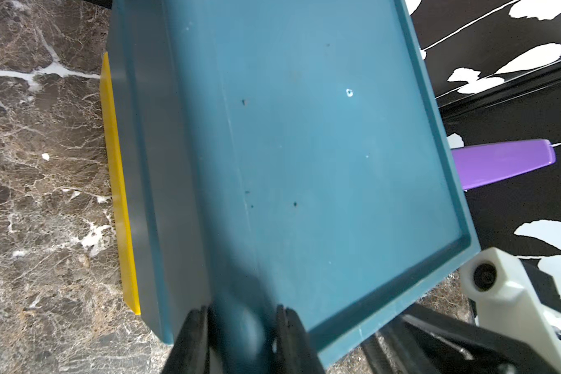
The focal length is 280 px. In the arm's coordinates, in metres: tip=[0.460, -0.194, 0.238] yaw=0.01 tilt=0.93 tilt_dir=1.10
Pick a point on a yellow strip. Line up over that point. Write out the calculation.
Yellow strip: at (123, 251)
Going straight down, the gripper lands at: (249, 321)
Error right in the image ~ -0.019 m
Error up in the image ~ 0.026 m
Image right, in the arm's axes = (cos(yaw), sin(yaw)) = (cos(0.01), sin(0.01)) = (1.000, 0.010)
Image up, in the arm's axes = (-sin(yaw), cos(yaw)) = (-0.010, 1.000)
Move = error right * image right + error up * image up = -0.019 * (1.000, 0.010) + 0.026 * (-0.010, 1.000) = (-0.019, 0.026) m
Goal = tip + move = (0.460, -0.194) + (-0.019, 0.026) = (0.441, -0.168) m
Distance to move = sqrt((-0.019)**2 + 0.026**2) = 0.032 m
Lined up already (within 0.02 m)? 0.032 >= 0.02, so no
